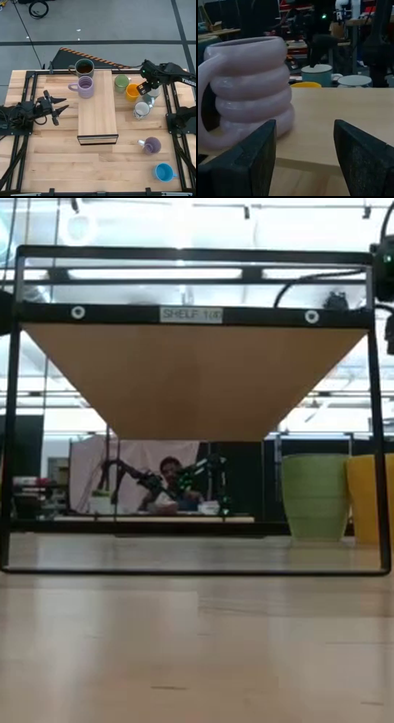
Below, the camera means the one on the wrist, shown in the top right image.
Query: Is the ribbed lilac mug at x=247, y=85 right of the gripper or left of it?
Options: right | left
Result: left
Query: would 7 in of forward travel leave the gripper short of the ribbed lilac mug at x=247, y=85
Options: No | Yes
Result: No
